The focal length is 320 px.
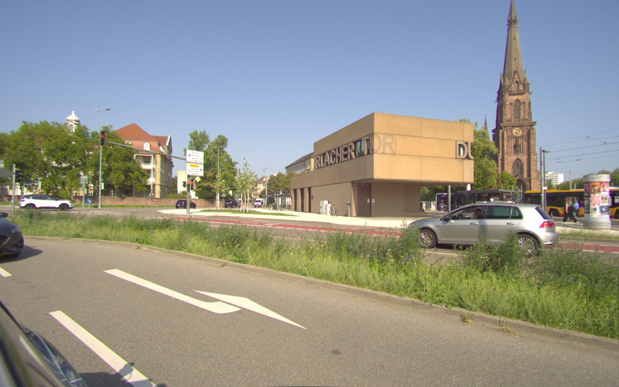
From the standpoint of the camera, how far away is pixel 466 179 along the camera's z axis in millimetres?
25404

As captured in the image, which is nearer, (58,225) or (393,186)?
(58,225)

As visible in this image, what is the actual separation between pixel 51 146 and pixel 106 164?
11.3m

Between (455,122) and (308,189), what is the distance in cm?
1722

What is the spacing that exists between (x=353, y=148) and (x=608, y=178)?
15.4 meters

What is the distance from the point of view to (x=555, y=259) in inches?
202

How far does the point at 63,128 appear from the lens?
76.0 meters

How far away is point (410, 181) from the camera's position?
942 inches

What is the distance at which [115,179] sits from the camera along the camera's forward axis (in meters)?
75.3

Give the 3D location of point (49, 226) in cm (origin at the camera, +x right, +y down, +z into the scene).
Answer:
(-1115, 146, 1404)

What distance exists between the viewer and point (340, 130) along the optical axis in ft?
93.4

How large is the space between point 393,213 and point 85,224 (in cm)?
2184

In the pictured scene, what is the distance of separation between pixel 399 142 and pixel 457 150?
17.9ft

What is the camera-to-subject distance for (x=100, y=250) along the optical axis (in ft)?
29.3

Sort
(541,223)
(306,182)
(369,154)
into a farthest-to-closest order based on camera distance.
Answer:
1. (306,182)
2. (369,154)
3. (541,223)

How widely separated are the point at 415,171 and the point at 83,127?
82963 mm

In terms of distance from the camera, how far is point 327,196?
3101 centimetres

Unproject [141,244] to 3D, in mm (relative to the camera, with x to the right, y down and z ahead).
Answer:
(-4653, 1448, 9171)

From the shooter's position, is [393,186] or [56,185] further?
[56,185]

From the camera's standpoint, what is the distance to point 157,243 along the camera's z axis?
29.0ft

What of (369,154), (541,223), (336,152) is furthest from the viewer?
(336,152)

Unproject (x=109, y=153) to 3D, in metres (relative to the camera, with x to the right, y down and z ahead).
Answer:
(-45.26, -8.68, 74.47)

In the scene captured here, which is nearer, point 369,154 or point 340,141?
point 369,154
